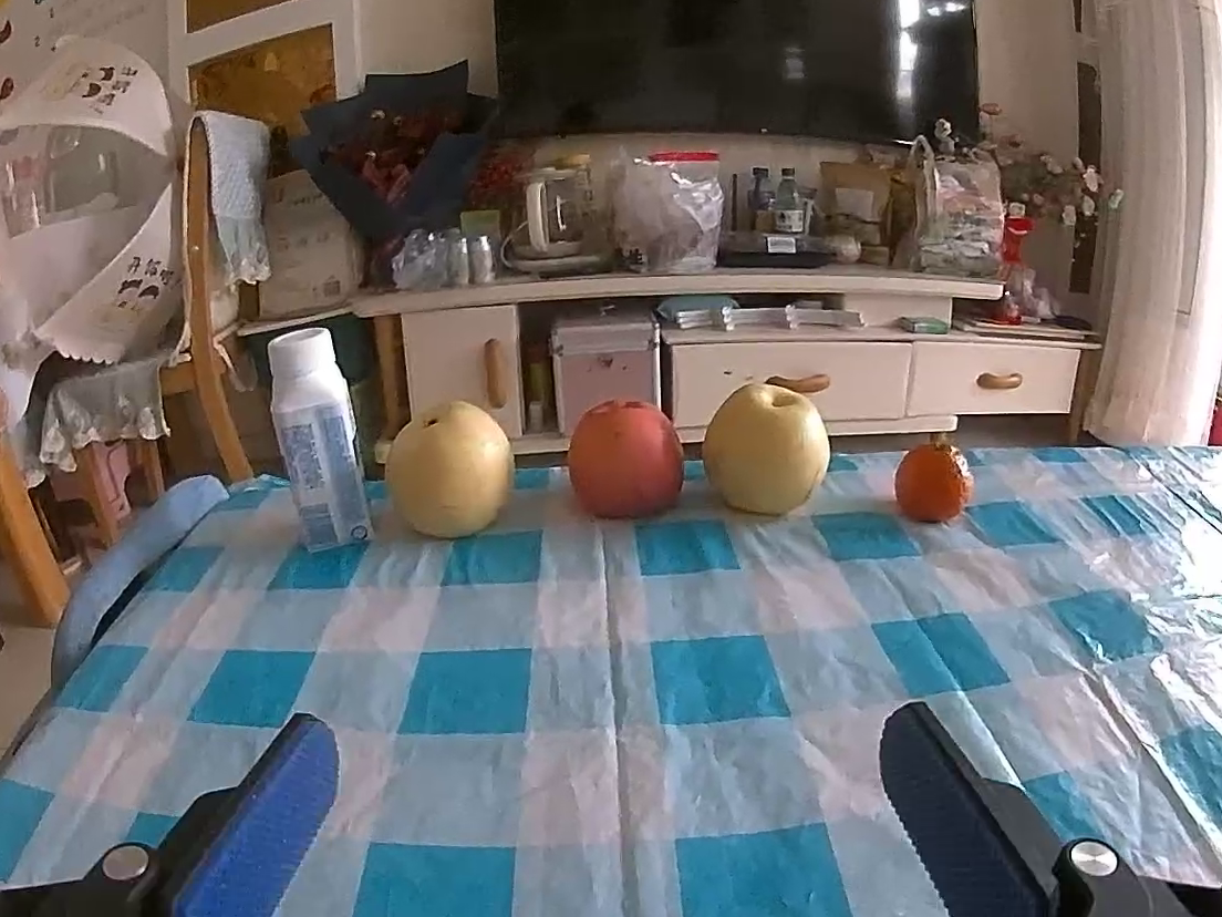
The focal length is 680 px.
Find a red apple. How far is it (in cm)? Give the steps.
Pixel: (627, 460)
Opposite edges: (625, 400), (625, 519)
Apparent size = 519 - 400 = 119 px
True size: about 7.3 cm
Distance = focal length * true size / apparent size = 680 * 7.3 / 119 = 41.7 cm
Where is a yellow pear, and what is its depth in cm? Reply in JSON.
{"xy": [449, 469], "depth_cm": 38.6}
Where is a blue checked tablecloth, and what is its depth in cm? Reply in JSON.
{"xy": [619, 690], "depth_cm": 29.1}
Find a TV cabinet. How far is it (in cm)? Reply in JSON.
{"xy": [729, 358], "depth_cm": 137.6}
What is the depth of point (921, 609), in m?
0.326
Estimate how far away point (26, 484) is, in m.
1.073
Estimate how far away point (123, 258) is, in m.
0.911
